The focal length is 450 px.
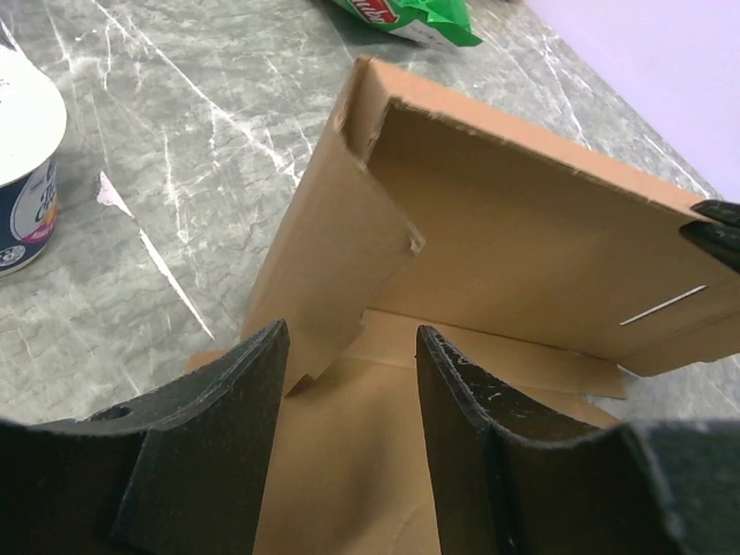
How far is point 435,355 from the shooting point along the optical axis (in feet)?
0.373

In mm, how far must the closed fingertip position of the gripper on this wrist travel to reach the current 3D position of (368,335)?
81

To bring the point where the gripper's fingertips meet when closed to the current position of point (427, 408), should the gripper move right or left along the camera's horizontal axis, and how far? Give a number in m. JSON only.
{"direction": "right", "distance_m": 0.022}

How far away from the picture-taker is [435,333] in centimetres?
13.3

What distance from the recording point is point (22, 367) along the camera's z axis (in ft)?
0.537

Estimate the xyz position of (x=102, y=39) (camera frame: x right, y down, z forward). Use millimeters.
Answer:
(-155, -140, 261)

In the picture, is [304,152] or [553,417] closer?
[553,417]

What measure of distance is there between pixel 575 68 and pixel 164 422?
630 mm

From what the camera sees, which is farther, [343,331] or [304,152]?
[304,152]

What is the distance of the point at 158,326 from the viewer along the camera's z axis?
191 millimetres

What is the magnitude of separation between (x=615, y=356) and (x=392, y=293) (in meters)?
0.165

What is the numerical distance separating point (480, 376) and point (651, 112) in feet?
2.053

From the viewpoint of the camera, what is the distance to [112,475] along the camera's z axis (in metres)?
0.051

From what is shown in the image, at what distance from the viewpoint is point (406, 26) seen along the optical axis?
0.372 metres

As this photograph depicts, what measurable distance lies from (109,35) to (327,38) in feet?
0.526

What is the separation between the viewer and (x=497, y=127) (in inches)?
4.63

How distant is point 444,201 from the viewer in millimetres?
163

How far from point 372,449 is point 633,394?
191 mm

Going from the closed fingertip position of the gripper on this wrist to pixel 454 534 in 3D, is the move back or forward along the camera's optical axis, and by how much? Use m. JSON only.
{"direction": "back", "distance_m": 0.064}

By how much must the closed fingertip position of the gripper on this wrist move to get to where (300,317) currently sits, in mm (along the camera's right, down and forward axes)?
(-17, -5, 4)

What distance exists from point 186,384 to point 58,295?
0.411 ft

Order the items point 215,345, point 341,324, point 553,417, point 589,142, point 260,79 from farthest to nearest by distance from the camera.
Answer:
1. point 589,142
2. point 260,79
3. point 215,345
4. point 341,324
5. point 553,417

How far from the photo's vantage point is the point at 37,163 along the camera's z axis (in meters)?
0.136

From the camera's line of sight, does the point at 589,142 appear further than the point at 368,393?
Yes

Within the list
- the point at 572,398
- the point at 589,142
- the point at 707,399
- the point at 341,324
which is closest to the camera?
the point at 341,324

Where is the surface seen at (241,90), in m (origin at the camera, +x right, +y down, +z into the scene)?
(-0.081, -0.121, 0.287)

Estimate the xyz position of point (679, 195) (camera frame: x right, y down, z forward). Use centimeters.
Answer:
(10.4, -2.8, 15.0)
